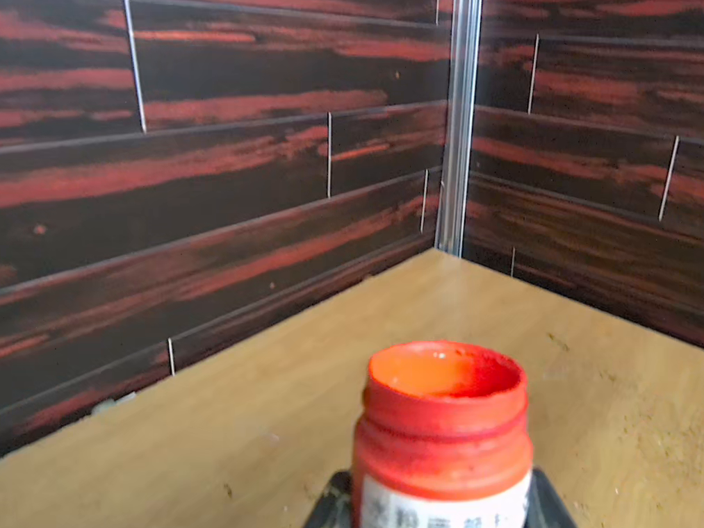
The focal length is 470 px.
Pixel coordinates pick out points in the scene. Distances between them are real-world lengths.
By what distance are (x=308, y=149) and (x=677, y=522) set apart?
53.0cm

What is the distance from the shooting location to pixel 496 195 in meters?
0.782

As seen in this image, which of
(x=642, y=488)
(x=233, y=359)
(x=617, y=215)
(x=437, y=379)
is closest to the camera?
(x=437, y=379)

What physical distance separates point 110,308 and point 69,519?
0.170m

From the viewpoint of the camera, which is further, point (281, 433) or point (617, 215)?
point (617, 215)

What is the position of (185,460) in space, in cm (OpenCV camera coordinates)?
(-14.4, 16.4, 46.9)

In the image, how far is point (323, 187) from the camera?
64.6 cm

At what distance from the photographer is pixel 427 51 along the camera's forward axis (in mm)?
700

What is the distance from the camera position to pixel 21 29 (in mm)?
386

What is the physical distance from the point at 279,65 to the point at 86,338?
0.328 m

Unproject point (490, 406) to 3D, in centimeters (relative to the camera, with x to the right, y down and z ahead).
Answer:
(2.2, 2.0, 7.1)

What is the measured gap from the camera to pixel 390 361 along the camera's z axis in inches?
3.41

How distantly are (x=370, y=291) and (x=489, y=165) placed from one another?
11.53 inches

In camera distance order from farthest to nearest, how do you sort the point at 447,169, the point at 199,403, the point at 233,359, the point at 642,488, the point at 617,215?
the point at 447,169
the point at 617,215
the point at 233,359
the point at 199,403
the point at 642,488

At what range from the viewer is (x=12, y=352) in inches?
18.38

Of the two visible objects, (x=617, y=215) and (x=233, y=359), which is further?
(x=617, y=215)

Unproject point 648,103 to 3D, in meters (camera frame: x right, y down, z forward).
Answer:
(0.401, -0.204, 0.563)

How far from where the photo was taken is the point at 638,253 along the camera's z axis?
0.630 m

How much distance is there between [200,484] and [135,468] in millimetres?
65

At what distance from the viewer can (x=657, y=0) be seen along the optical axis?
52.1 centimetres

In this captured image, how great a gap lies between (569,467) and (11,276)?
516 millimetres

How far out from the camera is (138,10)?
0.429 m

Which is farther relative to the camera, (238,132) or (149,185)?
(238,132)
